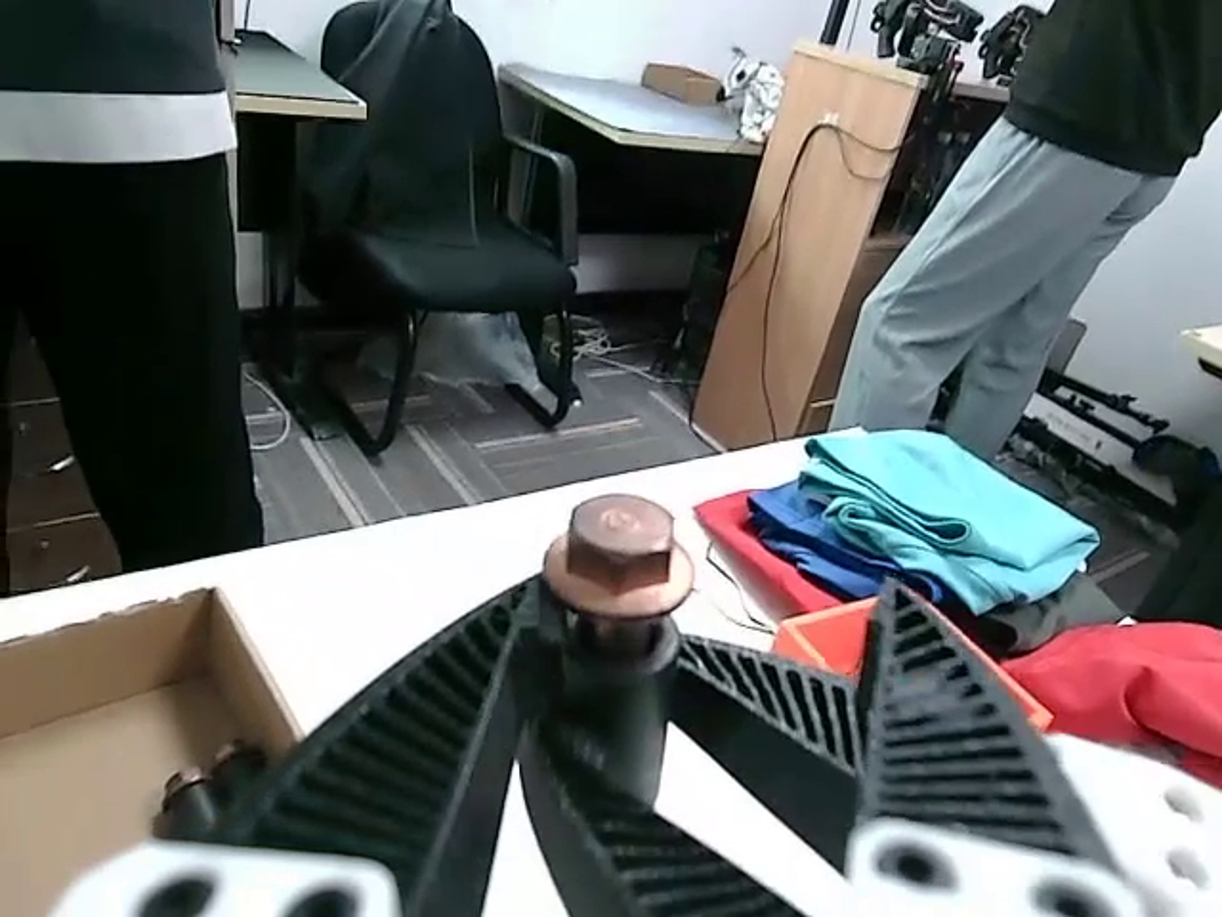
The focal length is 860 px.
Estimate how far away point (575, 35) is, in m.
2.433
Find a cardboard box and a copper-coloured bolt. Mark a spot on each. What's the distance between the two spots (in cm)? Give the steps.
Cardboard box: pixel (125, 698), depth ≈ 39.7 cm
Copper-coloured bolt: pixel (617, 568), depth ≈ 12.1 cm
Gap across the image ≈ 24.4 cm
Depth gap = 39.7 - 12.1 = 27.6 cm
Distance = sqrt(gap across the image^2 + depth gap^2) = sqrt(24.4^2 + 27.6^2) = 36.8 cm
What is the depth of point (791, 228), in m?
2.156
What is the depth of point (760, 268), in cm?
226.0
